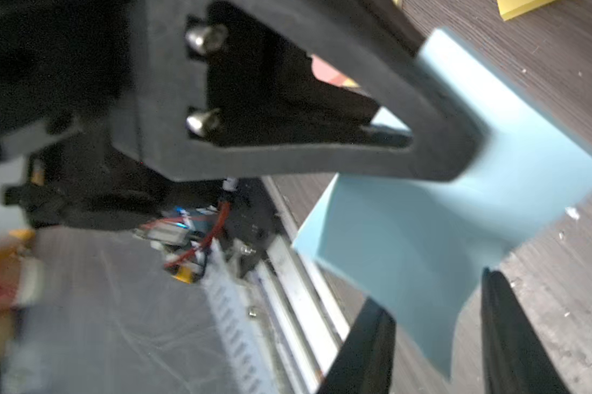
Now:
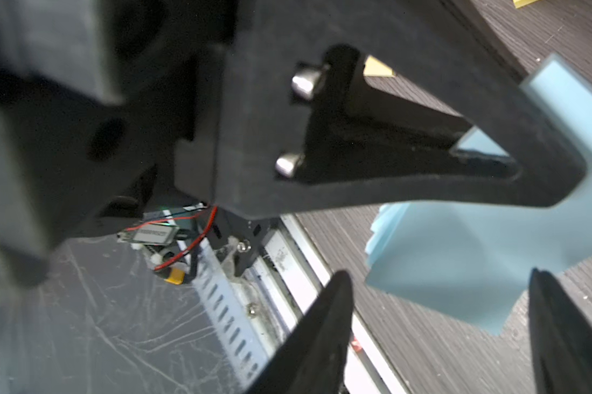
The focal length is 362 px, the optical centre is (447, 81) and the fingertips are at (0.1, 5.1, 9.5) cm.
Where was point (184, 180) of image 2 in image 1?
[118, 138]
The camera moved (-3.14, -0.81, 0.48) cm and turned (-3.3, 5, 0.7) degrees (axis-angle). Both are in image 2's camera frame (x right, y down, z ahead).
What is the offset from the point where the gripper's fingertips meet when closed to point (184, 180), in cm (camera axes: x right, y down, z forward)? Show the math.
Match in image 1: (118, 138)
Lens distortion: small
Corrected for the turn = (118, 138) rotated by (3.3, -5, -0.7) degrees = (59, 125)
Shift in x = 59 - 184 = -125 px
Pixels from centre = 59 - 447 = -388 px
Depth = (focal length × move right - pixels from centre × move ahead) / shift = (362 × (-3.14) - (-388) × 0.48) / (-125) = (-1136.68 - (-186.24)) / (-125) = -950.44 / (-125) = 7.6 cm
Right of the camera ≈ -5.5 cm
Down from the camera ≈ 1.9 cm
From the fingertips = (right, down, depth) - fingertips = (-5.5, 1.9, 7.6) - (0.1, 5.1, 9.5) = (-5.6, -3.2, -1.9) cm
Between the fingers? no
